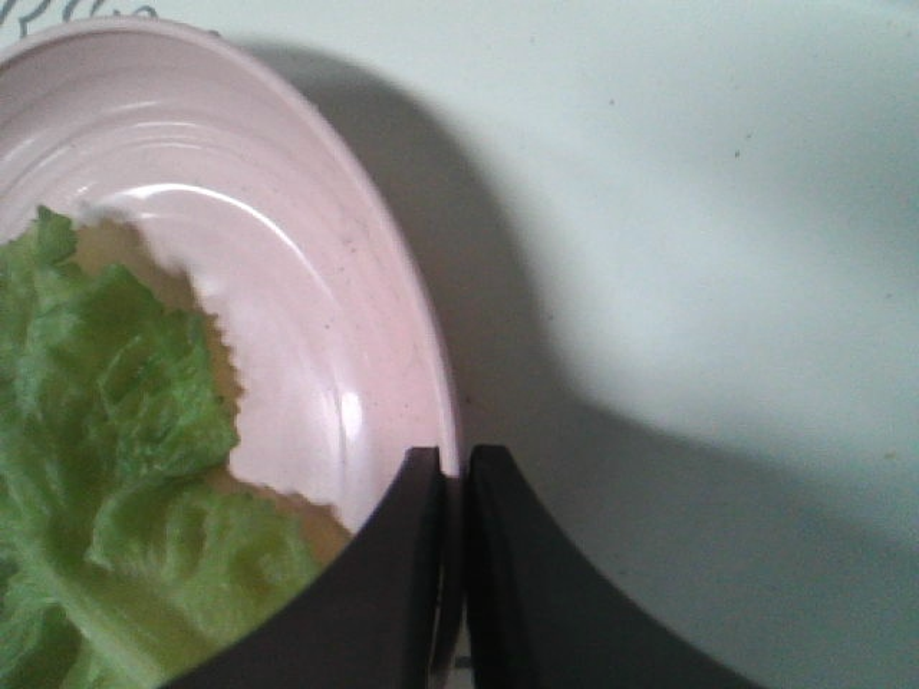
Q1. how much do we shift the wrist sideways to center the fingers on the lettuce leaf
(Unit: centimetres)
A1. The lateral shift required before the jaws line up with the lettuce leaf is 6.8 centimeters to the left.

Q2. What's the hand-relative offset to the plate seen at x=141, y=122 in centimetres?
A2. To touch the plate seen at x=141, y=122, the robot must shift its gripper 7.5 centimeters to the left, 5.4 centimeters up and 7.6 centimeters forward.

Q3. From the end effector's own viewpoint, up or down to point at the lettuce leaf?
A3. Judging by the wrist camera, the tool tip reaches alignment with the lettuce leaf by moving down.

